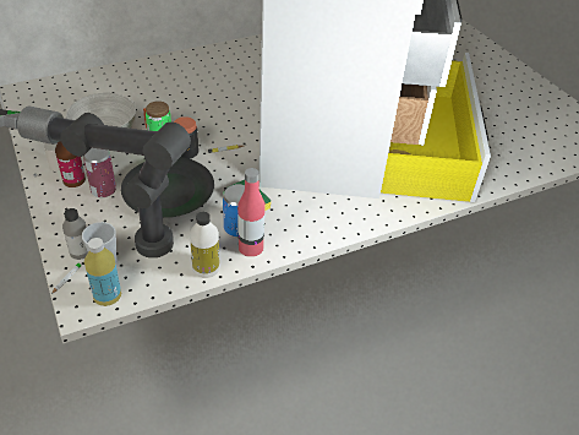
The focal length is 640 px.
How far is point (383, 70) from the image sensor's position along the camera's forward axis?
140.5cm

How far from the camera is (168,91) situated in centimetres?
197.7

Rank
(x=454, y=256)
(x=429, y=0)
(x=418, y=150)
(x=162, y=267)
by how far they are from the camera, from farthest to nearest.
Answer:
(x=454, y=256) > (x=418, y=150) > (x=429, y=0) > (x=162, y=267)

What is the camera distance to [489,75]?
212.3 centimetres

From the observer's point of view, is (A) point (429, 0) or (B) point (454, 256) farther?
(B) point (454, 256)

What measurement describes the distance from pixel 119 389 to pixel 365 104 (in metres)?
1.337

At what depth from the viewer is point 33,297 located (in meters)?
2.436

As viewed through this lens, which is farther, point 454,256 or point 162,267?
point 454,256

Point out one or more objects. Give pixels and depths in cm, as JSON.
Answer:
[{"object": "can", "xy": [99, 172], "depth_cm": 154.9}, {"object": "bottle", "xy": [70, 167], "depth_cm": 158.8}]

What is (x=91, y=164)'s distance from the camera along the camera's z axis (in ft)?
5.025

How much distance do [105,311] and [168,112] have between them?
1.900 feet

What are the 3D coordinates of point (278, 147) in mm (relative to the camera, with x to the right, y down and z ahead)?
(-28, -172, 1577)

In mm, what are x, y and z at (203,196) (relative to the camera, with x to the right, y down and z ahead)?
(-218, -53, 1611)

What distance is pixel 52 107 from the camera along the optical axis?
6.197 feet

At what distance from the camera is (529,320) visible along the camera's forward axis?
2.489 meters

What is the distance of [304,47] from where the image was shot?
138.3 cm

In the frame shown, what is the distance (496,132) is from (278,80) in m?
0.770

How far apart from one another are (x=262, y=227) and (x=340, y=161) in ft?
0.937
